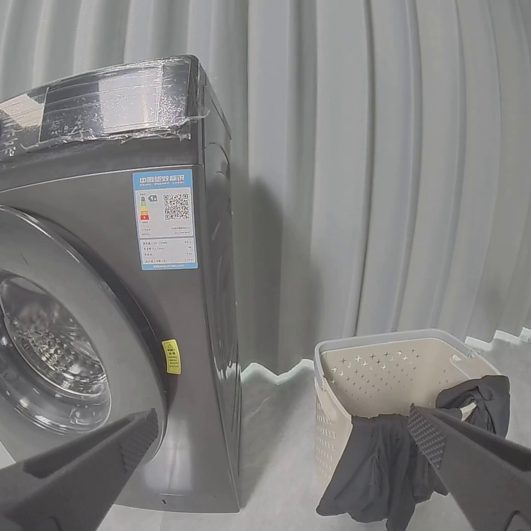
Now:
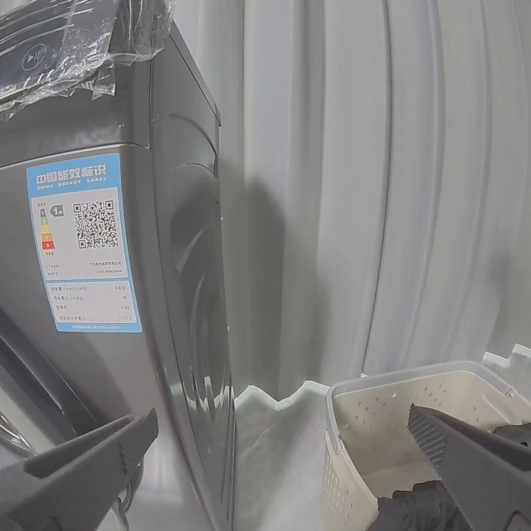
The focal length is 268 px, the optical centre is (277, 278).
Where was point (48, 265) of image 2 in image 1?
[142, 229]
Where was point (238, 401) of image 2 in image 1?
[243, 375]
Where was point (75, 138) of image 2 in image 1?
[165, 159]
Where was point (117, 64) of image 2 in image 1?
[191, 122]
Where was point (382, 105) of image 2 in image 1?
[364, 118]
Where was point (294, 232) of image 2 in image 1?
[291, 225]
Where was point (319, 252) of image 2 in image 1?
[312, 243]
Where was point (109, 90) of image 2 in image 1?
[188, 136]
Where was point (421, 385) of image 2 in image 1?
[396, 348]
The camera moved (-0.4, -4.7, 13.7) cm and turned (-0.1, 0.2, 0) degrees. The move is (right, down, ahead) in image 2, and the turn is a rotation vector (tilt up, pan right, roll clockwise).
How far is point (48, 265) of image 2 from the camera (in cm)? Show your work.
In image 1: (142, 229)
Lens distortion: too large to triangulate
Depth by eye ≈ 13.8 cm
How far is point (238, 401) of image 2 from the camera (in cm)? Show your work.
In image 1: (243, 375)
Lens distortion: too large to triangulate
Depth by eye ≈ 86.2 cm
